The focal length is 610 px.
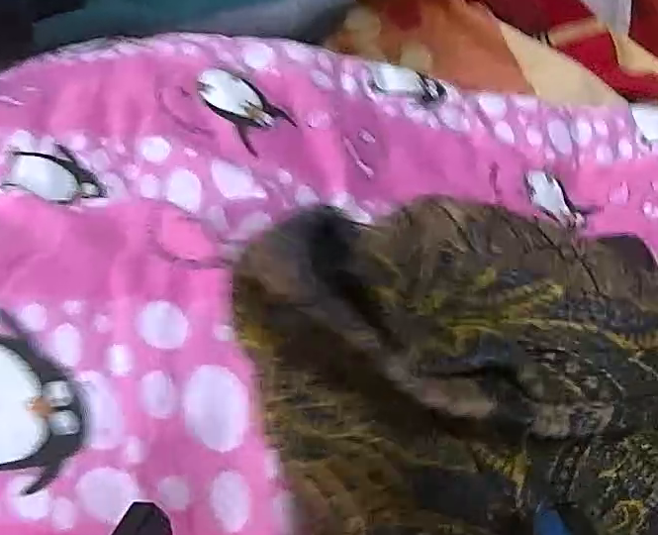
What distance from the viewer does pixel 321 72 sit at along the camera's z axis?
0.33m

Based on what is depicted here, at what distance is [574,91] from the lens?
0.41 metres

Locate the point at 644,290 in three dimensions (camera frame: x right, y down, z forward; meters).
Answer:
(0.109, 0.005, 0.191)

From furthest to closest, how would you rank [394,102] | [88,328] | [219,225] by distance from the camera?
[394,102] > [219,225] > [88,328]

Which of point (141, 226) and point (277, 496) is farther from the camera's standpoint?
point (141, 226)

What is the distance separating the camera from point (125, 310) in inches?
6.47

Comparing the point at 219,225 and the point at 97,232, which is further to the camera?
the point at 219,225

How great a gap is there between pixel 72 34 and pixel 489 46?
321 mm

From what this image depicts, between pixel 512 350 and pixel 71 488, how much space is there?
12.7cm

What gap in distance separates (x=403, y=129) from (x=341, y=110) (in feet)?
0.12

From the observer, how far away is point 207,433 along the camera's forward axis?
0.15 metres

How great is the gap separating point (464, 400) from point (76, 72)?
27.8cm

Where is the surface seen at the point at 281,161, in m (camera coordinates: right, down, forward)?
(-0.022, -0.050, 0.284)

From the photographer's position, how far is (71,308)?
164 millimetres

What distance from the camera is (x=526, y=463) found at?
0.461 ft

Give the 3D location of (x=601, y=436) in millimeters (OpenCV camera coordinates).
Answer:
(74, 44, 149)

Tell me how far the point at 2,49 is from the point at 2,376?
24.6 cm

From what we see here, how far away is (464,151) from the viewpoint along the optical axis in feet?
1.11

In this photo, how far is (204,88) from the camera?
0.30 metres

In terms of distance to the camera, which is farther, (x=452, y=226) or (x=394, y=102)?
(x=394, y=102)

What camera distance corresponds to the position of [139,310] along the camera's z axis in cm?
16.5

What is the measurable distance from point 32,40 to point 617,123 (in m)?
0.37

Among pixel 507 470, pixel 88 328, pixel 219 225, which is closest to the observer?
pixel 507 470
